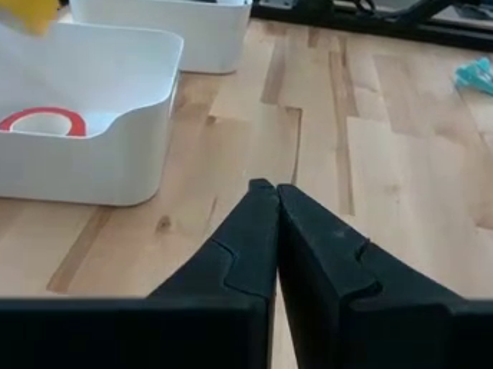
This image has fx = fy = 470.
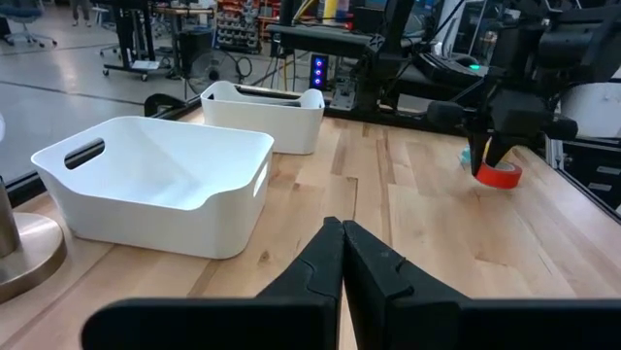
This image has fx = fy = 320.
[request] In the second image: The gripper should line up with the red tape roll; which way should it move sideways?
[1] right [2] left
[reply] 1
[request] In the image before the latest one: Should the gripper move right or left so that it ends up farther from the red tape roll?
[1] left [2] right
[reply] 2
